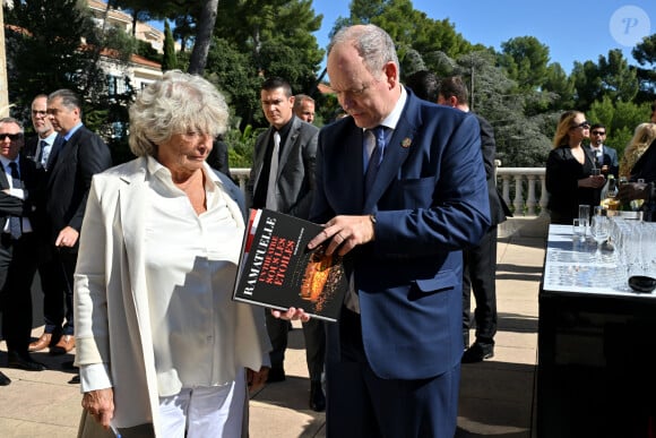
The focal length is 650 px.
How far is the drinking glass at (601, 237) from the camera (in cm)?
404.3
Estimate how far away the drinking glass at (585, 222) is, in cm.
465.2
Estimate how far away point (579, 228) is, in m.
4.527
